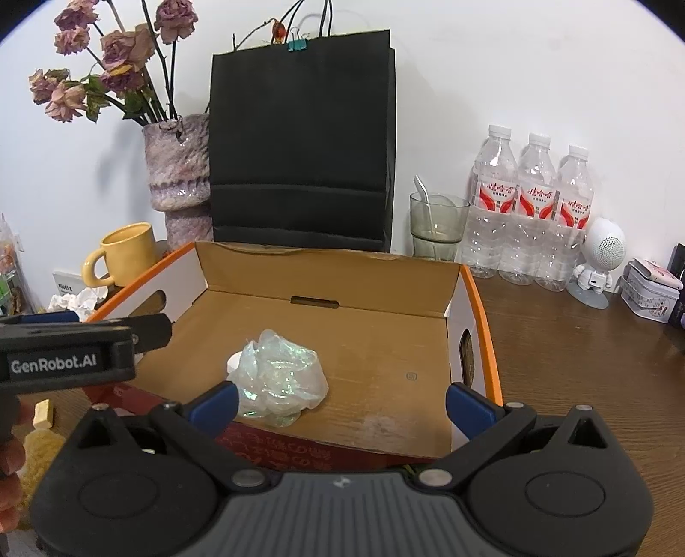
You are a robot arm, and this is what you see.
Relative to the camera, the point at [302, 211] sits at a depth of 39.7 cm.
The point at [384, 327] and the point at [272, 214] sit about 21.4 cm from each other.
Of the point at [562, 296] and the point at [386, 262], the one sitting further away is the point at [562, 296].
A string stretched from the point at [562, 296] to the point at [302, 211] would measure 40.6 cm.
From where the picture was taken, the point at [272, 214] is about 41.1 cm away.
